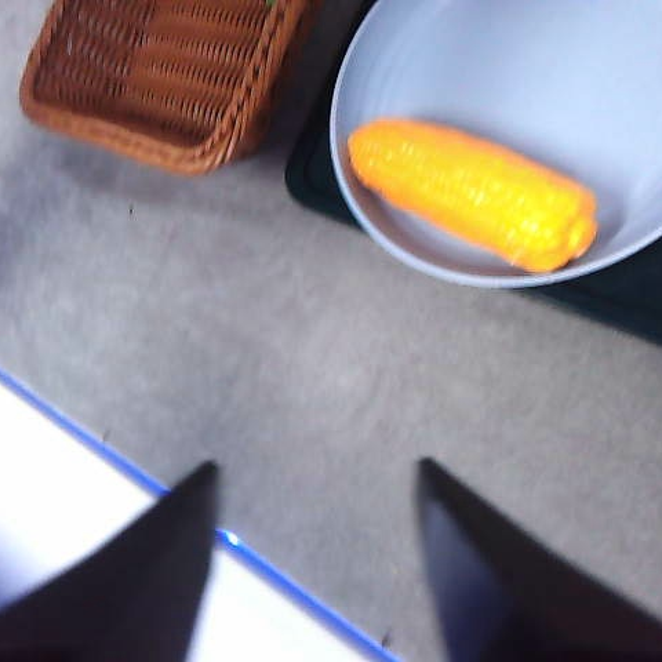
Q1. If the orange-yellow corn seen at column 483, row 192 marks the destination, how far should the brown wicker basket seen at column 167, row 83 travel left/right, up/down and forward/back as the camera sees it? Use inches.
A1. Right: 7.1 in, down: 4.4 in, back: 6.2 in

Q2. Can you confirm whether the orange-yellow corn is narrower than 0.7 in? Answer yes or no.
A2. No

